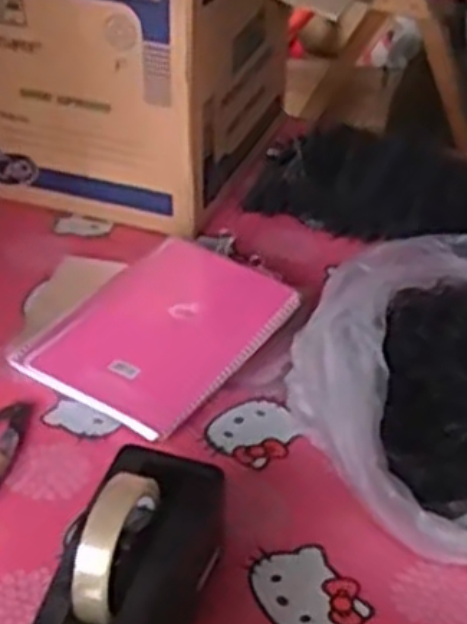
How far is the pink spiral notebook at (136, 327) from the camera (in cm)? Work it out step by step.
Opposite edges: (8, 361), (299, 297)
True size ≈ 27.4 cm
Apparent size = sqrt((299 - 8)^2 + (361 - 297)^2) = 298 px
Focal length ≈ 1010 px
Depth = focal length * true size / apparent size = 1010 * 27.4 / 298 = 92.9 cm
